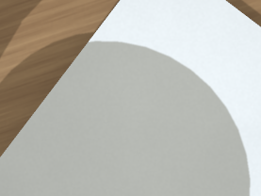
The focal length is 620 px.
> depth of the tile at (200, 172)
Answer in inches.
5.6 in
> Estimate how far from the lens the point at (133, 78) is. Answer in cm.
14.2 cm
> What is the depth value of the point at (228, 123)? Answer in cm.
14.0 cm
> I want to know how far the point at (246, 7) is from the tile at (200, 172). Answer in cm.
3.9 cm
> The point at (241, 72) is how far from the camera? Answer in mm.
140 mm
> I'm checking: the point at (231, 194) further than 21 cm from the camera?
No
